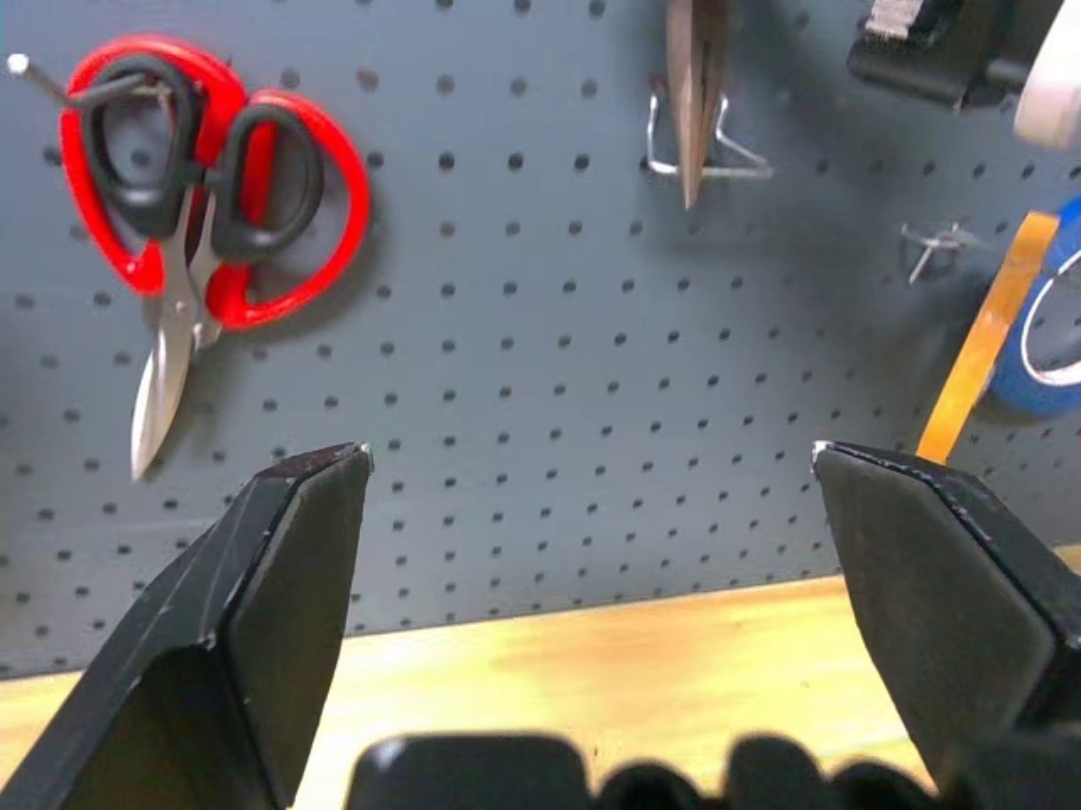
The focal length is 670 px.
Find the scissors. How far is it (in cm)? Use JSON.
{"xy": [220, 161], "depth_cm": 19.8}
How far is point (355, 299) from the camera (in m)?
0.250
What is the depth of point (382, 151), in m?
0.222
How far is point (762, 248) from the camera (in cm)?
27.0
